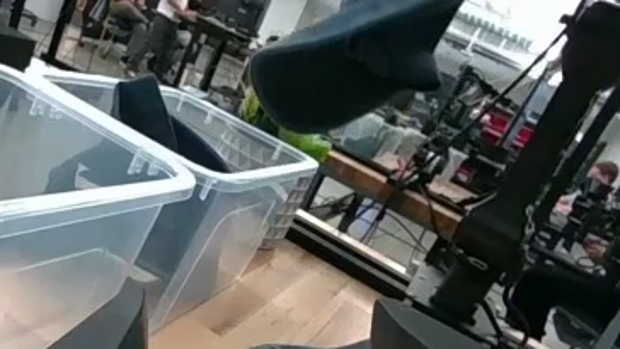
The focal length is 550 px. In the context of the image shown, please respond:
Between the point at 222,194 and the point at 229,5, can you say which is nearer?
the point at 222,194

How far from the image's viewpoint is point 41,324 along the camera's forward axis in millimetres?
277

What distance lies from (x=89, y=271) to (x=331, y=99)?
0.29 meters

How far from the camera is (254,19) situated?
4.65 m

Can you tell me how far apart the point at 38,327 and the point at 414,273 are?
0.72 meters

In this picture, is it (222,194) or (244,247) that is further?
(244,247)

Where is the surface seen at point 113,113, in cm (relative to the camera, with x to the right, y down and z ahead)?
(-18.0, -5.6, 49.2)

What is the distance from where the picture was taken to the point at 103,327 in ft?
0.26

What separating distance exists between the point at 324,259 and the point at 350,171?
133.3cm

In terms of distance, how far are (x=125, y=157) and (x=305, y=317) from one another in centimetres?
33.0

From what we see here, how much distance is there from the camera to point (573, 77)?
0.67 metres

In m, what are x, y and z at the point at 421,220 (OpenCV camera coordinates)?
(0.394, 0.170, 2.044)

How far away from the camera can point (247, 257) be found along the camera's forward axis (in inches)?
22.64

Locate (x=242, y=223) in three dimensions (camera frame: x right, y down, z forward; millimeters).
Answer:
(-60, 43, 477)

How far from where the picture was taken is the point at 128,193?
0.27 metres

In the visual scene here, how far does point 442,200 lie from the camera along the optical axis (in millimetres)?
2083

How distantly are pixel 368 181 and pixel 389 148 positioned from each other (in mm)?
330

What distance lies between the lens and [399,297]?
32.35 inches

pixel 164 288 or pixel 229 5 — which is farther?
pixel 229 5

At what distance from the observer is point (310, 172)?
55.7 centimetres

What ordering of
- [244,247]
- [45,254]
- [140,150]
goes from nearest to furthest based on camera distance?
[45,254], [140,150], [244,247]

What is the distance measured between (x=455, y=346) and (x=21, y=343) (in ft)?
0.85

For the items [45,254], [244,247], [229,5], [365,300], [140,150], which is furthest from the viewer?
[229,5]
